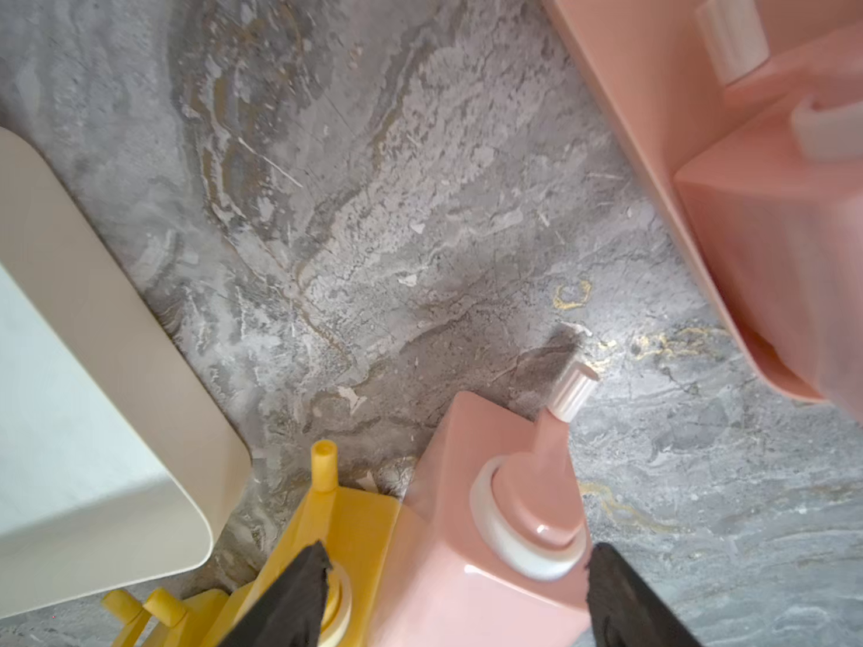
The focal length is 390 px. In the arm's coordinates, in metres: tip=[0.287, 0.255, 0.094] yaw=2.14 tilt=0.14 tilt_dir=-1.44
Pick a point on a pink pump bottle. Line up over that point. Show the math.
Pink pump bottle: at (480, 609)
Where the gripper would land: (469, 514)
Error right in the image ≈ 0.005 m
Error up in the image ≈ -0.021 m
Image right, in the arm's axes = (cos(yaw), sin(yaw)) = (cos(2.14), sin(2.14)) = (-0.539, 0.842)
Image up, in the arm's axes = (-sin(yaw), cos(yaw)) = (-0.842, -0.539)
Move = error right × image right + error up × image up = 0.005 × (-0.539, 0.842) + (-0.021) × (-0.842, -0.539) = (0.015, 0.016) m
New position = tip + move = (0.287, 0.255) + (0.015, 0.016) = (0.302, 0.271) m
Distance to move = √(0.015² + 0.016²) = 0.022 m
Lined up before moving (within 0.02 m)? 0.022 ≥ 0.02, so no
